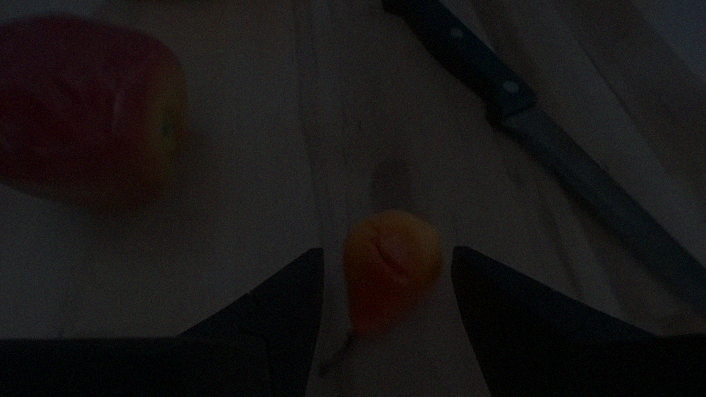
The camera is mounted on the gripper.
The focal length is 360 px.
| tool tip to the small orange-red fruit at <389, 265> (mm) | 8 |
